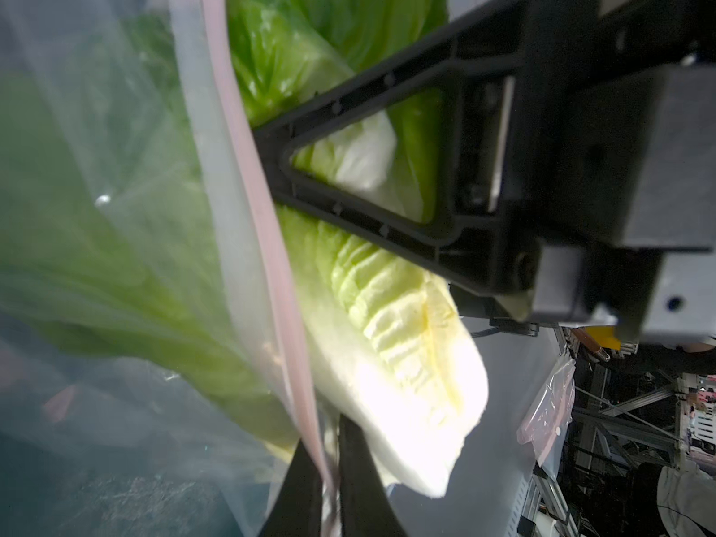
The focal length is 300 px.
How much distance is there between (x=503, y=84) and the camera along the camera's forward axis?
0.247 feet

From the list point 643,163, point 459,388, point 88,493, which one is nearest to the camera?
point 643,163

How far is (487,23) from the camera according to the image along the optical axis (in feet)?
0.23

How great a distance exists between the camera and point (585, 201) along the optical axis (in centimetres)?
7.0

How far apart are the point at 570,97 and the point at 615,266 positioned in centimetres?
3.7

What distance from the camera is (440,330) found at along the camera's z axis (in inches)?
3.91

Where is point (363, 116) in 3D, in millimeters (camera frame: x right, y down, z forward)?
(1, -41, 85)

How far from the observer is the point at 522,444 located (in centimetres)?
63.1

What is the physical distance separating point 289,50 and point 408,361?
0.303ft

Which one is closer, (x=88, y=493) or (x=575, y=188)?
(x=575, y=188)

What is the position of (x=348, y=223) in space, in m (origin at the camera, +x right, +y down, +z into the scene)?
(-0.003, -0.013, 0.093)

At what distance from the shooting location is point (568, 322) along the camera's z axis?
7.9cm

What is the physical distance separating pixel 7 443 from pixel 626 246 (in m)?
0.30

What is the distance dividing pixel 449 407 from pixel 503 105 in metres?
0.09

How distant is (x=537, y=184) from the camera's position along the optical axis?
7.9 centimetres

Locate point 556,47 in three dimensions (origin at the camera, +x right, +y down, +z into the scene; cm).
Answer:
(4.4, -4.6, 6.9)

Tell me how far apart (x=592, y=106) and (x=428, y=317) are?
6.3 cm

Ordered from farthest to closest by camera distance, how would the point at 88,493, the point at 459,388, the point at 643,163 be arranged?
the point at 88,493, the point at 459,388, the point at 643,163

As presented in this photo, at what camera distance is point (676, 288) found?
0.07 m

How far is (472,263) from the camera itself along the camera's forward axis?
91 mm

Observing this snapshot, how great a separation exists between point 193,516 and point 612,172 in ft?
1.05

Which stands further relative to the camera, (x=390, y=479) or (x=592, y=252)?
(x=390, y=479)
